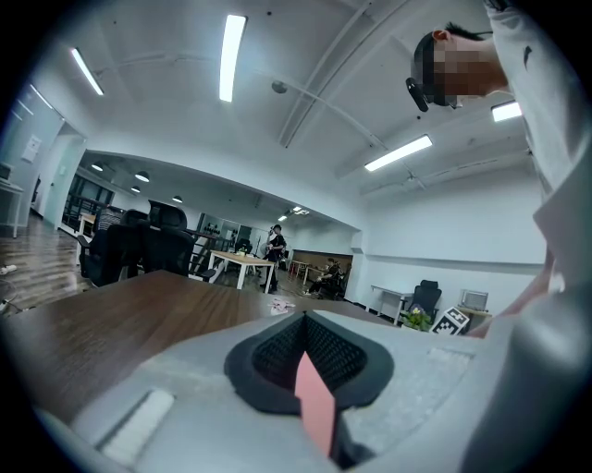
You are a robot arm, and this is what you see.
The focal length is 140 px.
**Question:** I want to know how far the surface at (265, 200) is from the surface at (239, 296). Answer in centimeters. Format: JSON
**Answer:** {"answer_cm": 482}

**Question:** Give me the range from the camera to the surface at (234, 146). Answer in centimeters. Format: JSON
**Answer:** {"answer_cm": 240}

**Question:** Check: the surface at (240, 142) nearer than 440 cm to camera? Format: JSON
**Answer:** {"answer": true}

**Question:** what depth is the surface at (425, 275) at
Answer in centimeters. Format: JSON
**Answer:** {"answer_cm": 211}

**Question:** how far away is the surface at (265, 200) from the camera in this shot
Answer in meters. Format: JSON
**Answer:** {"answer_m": 5.01}

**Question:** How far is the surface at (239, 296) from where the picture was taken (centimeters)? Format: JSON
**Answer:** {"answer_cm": 60}

